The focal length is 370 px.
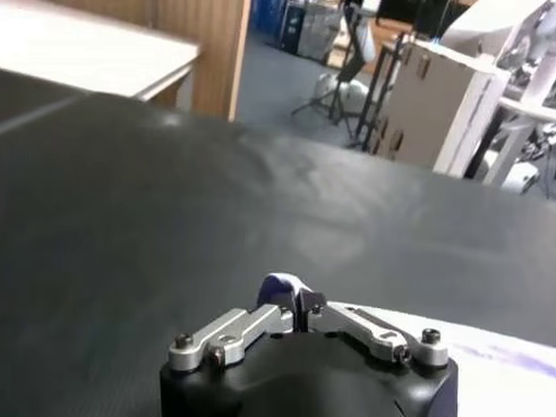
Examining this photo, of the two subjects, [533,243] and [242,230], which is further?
[533,243]

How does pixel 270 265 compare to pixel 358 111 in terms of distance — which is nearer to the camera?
pixel 270 265

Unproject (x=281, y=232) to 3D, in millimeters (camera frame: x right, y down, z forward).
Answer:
(3, 21, 318)

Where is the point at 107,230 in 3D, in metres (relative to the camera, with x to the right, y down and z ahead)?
(-0.126, 0.016, 0.273)

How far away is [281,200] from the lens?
0.36m

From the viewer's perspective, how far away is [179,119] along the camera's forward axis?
18.74 inches

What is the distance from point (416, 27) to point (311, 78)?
2.96 metres

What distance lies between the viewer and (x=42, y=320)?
20.1 cm

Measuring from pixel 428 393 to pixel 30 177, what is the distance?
32.5 cm

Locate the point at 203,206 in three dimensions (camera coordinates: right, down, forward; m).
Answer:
(-0.065, -0.001, 0.326)

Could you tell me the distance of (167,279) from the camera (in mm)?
245

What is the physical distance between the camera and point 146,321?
0.21 metres

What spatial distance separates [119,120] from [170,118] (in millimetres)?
62

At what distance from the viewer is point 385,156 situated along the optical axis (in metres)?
1.71

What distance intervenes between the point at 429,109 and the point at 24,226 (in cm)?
133.7

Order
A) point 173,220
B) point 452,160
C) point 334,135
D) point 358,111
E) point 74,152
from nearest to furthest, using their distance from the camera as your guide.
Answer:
point 173,220
point 74,152
point 452,160
point 334,135
point 358,111

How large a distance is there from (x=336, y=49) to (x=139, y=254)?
5.87 m

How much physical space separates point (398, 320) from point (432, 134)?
1.16 meters

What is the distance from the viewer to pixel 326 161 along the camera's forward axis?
46.4 centimetres

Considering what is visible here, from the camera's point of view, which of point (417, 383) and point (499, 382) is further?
point (499, 382)

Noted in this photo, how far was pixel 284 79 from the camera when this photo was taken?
14.269 feet

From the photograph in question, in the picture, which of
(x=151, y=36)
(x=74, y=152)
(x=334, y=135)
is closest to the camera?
(x=74, y=152)

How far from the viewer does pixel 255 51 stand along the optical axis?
548.0 cm
